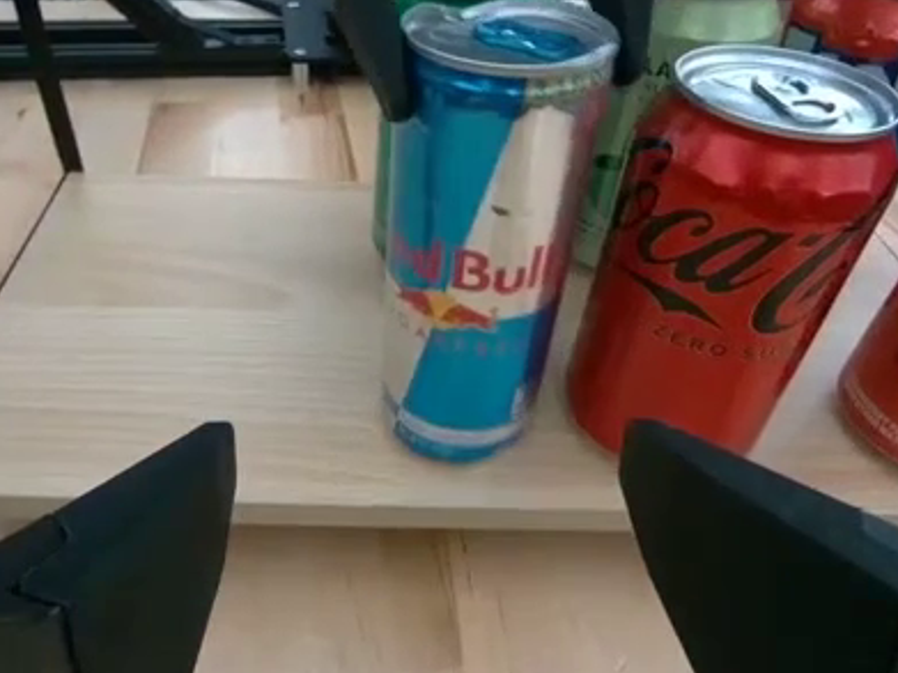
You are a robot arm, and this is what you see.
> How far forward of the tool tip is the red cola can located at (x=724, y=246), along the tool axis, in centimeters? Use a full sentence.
The gripper's remaining advance to be level with the red cola can located at (x=724, y=246) is 8.5cm.
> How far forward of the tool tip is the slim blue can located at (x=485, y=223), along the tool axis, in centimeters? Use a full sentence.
The gripper's remaining advance to be level with the slim blue can located at (x=485, y=223) is 8.6cm.
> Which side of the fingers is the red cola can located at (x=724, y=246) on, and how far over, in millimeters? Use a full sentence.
I need to move sideways to line up with the red cola can located at (x=724, y=246), and the move is 79mm right.
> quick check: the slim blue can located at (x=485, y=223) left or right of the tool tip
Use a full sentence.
Relative to the gripper, the slim blue can located at (x=485, y=223) is on the right.
